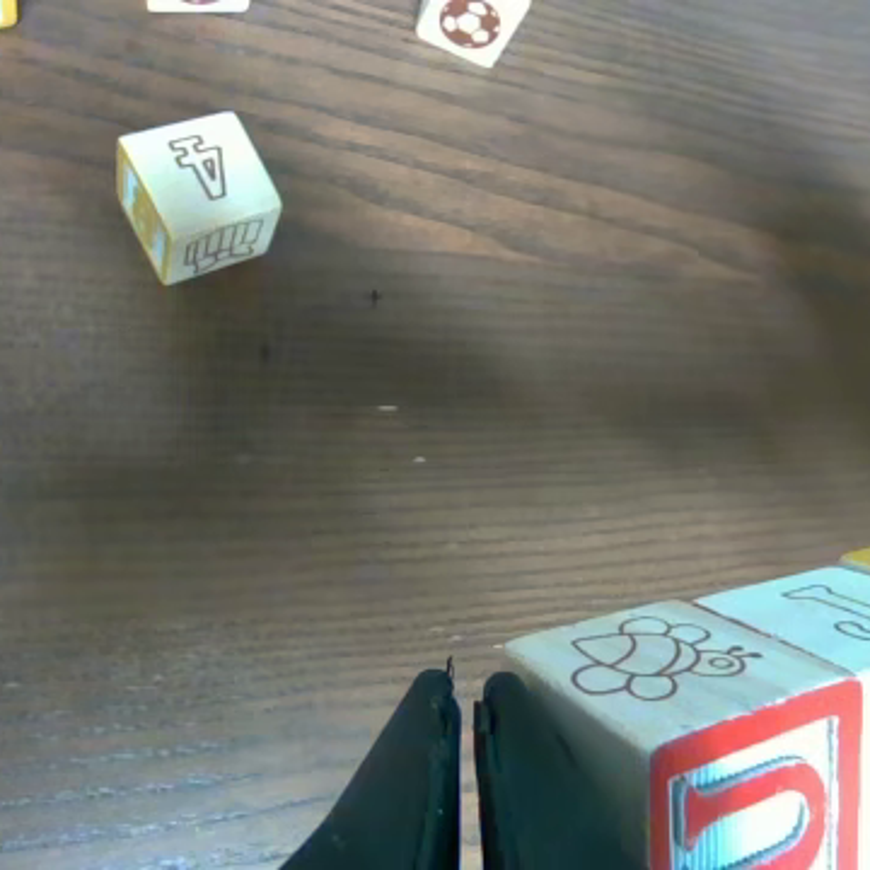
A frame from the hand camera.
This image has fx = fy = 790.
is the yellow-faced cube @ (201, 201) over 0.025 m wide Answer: yes
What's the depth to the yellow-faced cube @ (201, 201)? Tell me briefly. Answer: Measured from the camera, the yellow-faced cube @ (201, 201) is 0.191 m away.
